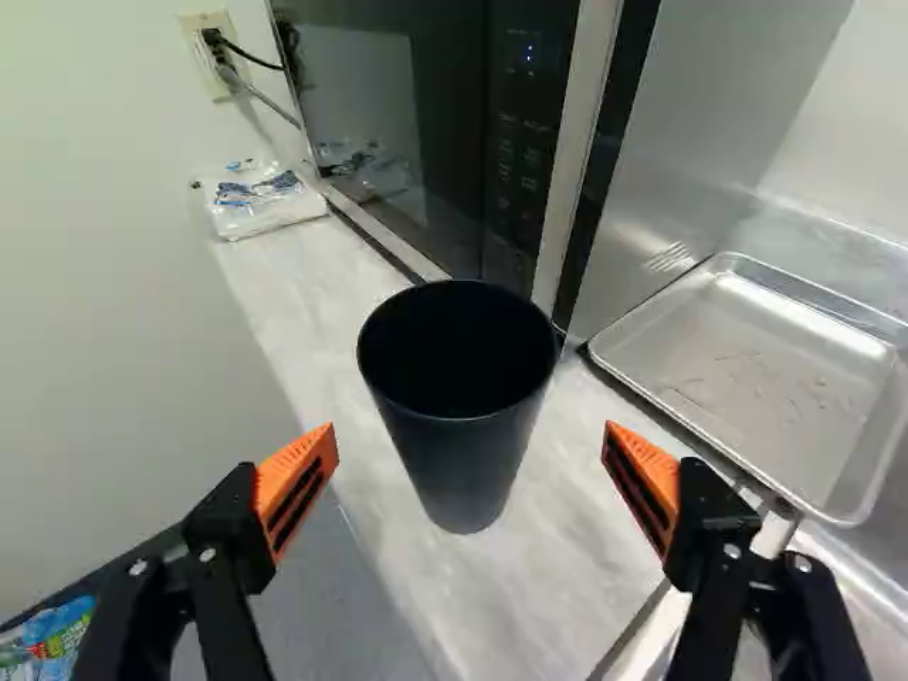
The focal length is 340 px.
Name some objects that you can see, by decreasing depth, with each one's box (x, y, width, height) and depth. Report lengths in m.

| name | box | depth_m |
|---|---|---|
| clear plastic bag | [190, 159, 138, 82] | 0.548 |
| black power cord | [201, 28, 83, 43] | 0.488 |
| white wall outlet | [177, 10, 73, 92] | 0.468 |
| metal baking tray | [589, 253, 319, 273] | 0.341 |
| black microwave | [272, 0, 345, 328] | 0.264 |
| black cup | [358, 279, 201, 254] | 0.223 |

